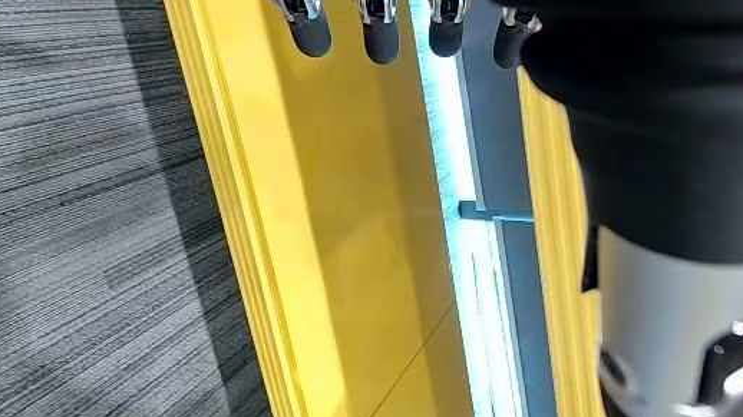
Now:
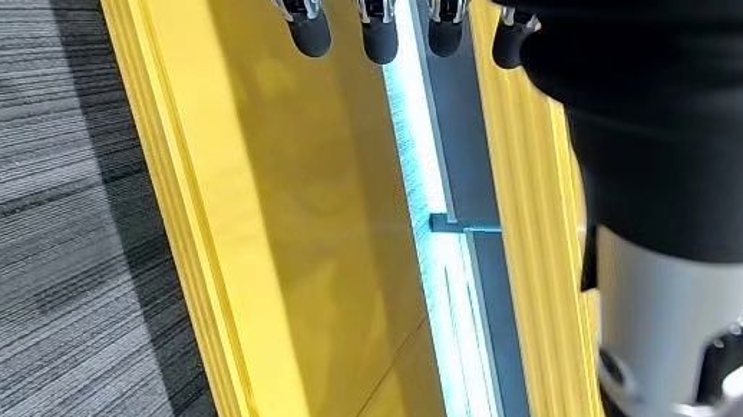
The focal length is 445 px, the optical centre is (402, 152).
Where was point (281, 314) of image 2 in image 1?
[322, 296]
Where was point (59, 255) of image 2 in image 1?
[125, 236]
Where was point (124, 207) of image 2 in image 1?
[180, 192]
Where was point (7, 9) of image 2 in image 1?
[78, 10]
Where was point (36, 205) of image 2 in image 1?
[105, 190]
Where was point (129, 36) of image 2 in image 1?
[191, 39]
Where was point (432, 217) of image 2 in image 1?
[461, 204]
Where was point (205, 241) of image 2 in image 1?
[256, 228]
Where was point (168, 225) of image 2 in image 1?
[223, 212]
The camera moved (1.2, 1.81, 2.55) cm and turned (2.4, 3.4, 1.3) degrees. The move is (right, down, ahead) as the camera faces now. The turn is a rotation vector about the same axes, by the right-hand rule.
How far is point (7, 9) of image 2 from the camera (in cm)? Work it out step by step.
Match in image 1: (78, 10)
Lens distortion: small
Corrected for the turn = (78, 10) rotated by (-2.4, -3.4, -1.3) degrees = (37, 32)
Shift in x = 37 − 7 = 30 px
Pixels from centre = 37 − 402 = -365 px
Depth = (focal length × move right − pixels from centre × move ahead) / shift = (445 × 1.2 − (-365) × 2.55) / 30 = (534 − (-930.75)) / 30 = 1464.75 / 30 = 48.8 cm
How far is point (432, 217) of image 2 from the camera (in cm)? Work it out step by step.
Match in image 1: (461, 204)
Lens distortion: small
Corrected for the turn = (461, 204) rotated by (-2.4, -3.4, -1.3) degrees = (436, 222)
Shift in y = 222 − 217 = 5 px, too small to triangulate
Depth by eye ≈ 126.7 cm
